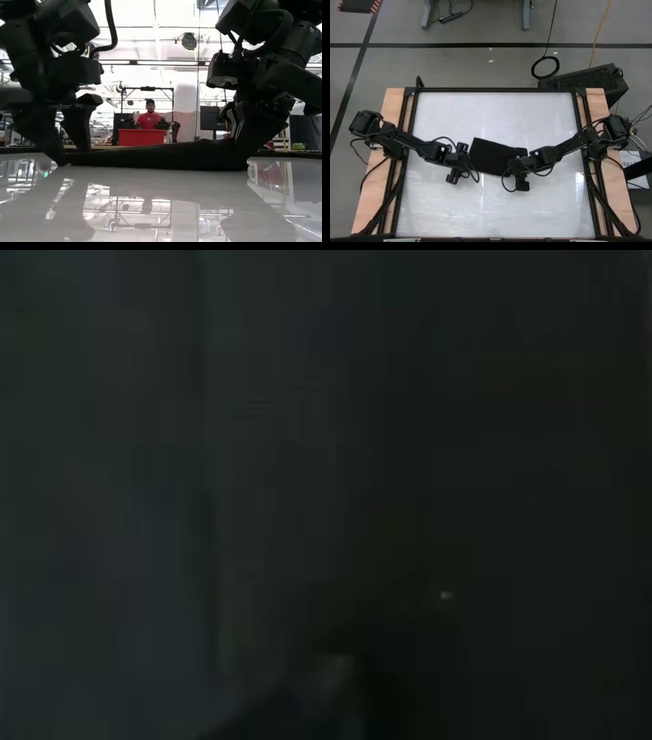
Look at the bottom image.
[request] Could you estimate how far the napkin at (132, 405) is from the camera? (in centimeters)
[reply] approximately 14.1 cm
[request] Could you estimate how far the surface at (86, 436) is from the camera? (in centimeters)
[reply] approximately 14.3 cm
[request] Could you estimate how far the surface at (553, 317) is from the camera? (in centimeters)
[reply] approximately 11.7 cm
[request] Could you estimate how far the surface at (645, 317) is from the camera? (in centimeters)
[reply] approximately 11.5 cm
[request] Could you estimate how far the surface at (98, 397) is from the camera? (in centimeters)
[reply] approximately 14.3 cm
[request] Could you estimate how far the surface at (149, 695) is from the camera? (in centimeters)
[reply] approximately 13.5 cm
